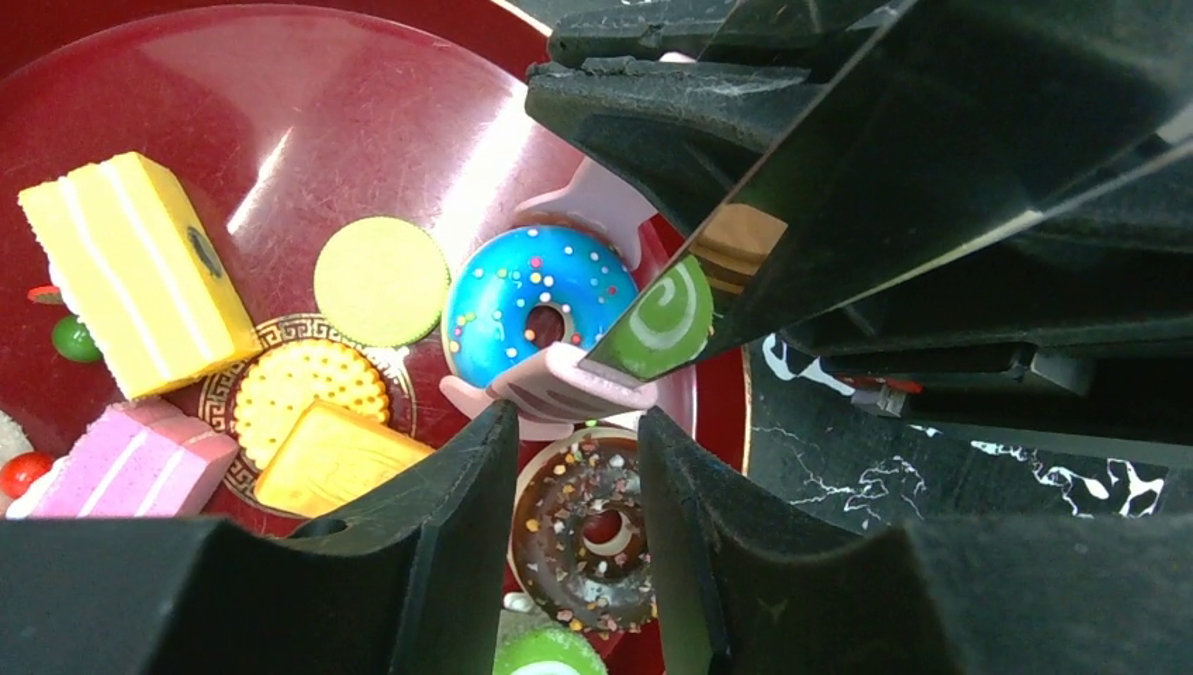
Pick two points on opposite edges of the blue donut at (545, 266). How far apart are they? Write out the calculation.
Physical span ≈ 6.0 cm
Edges: (442, 328), (622, 264)
Apparent span = √((622 - 442)² + (328 - 264)²) = 191 px
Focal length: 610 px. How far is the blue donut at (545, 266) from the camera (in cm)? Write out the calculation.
Depth = focal length · physical span / apparent span = 610 · 6.0 / 191 = 19.2 cm
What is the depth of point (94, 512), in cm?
16.9
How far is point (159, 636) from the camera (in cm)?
3.0
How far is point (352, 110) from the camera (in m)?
0.210
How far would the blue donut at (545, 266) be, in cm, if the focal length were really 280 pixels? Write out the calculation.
Depth = focal length · physical span / apparent span = 280 · 6.0 / 191 = 8.8 cm
